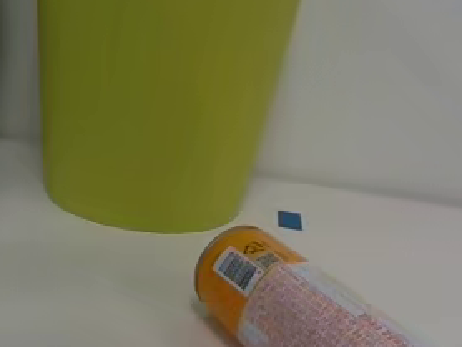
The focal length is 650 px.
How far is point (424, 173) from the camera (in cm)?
59.5
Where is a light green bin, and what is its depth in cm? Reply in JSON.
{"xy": [167, 19], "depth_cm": 38.8}
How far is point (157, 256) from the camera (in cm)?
42.9
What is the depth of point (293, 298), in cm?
29.4
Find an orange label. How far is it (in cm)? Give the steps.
Location: (225, 276)
Edges: (207, 306), (272, 237)
Size in pixels = sqrt((272 - 207)**2 + (306 - 237)**2) = 95 px
Actual size ~ 4.9 cm
Distance from the camera = focal length * actual size / size in pixels = 650 * 4.9 / 95 = 33.5 cm
